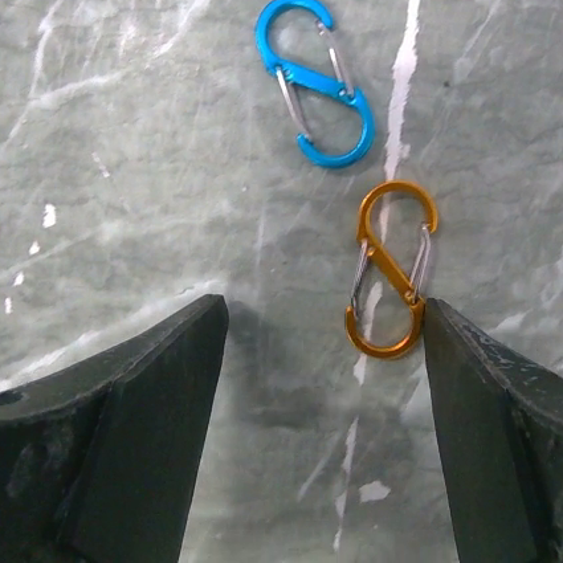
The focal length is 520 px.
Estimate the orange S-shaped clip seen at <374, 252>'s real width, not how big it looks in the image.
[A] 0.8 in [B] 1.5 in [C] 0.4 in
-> A
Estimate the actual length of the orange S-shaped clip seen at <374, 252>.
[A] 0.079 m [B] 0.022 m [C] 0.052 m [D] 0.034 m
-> C
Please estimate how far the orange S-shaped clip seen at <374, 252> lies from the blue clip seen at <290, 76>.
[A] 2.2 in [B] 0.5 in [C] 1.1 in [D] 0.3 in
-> A
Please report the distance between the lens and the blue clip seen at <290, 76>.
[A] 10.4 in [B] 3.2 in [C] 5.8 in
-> C
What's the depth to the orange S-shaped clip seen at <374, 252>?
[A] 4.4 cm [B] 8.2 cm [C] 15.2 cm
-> C
